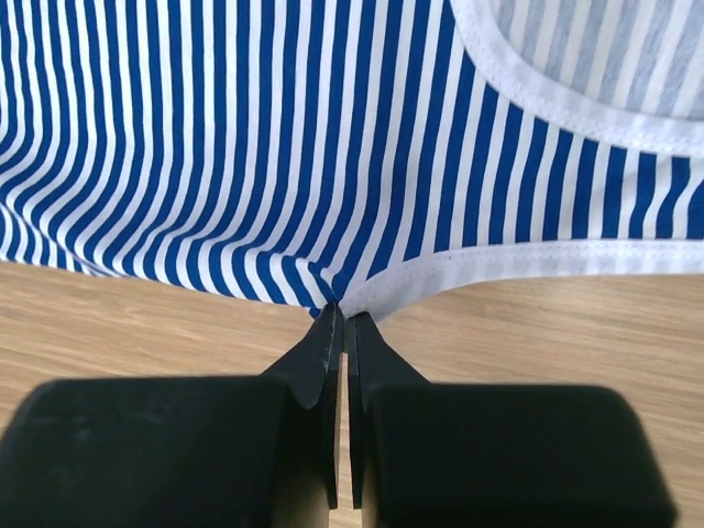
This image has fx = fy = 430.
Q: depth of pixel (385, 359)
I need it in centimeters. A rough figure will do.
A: about 9 cm
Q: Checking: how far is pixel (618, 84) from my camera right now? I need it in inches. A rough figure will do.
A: about 6 in
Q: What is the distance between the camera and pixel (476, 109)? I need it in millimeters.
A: about 154 mm
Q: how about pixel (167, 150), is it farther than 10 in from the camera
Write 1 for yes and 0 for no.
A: 0
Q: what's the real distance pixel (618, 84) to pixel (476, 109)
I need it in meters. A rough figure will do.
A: about 0.05 m
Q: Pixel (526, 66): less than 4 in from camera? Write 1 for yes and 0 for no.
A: 0
